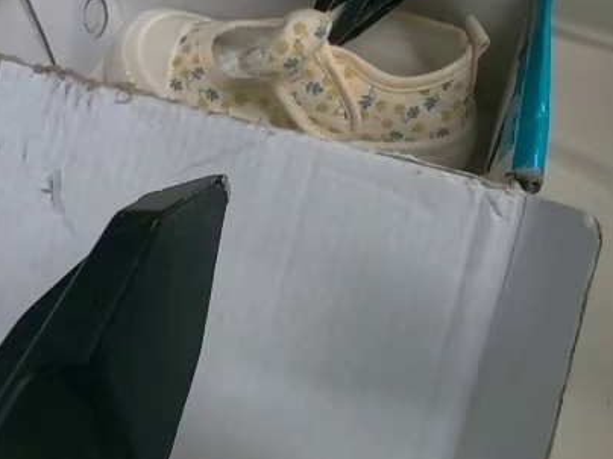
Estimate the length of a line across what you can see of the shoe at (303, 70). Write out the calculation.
Actual size ≈ 13.3 cm
Edge pixels: (115, 44), (471, 94)
Size in pixels = √((471 - 115)² + (94 - 44)²) = 359 px
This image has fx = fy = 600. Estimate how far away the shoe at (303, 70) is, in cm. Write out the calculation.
Distance from the camera = focal length · actual size / size in pixels = 600 · 13.3 / 359 = 22.2 cm
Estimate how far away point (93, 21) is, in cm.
25.3
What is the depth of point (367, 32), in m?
0.241
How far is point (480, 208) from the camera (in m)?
0.136
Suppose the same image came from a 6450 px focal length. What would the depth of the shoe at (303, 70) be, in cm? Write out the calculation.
Distance from the camera = focal length · actual size / size in pixels = 6450 · 13.3 / 359 = 239.0 cm
